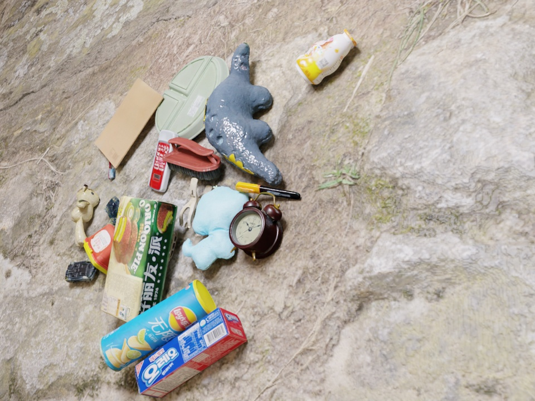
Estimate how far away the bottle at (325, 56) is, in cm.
93.6
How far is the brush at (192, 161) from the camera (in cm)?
105.0
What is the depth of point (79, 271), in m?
1.171
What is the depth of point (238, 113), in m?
0.963
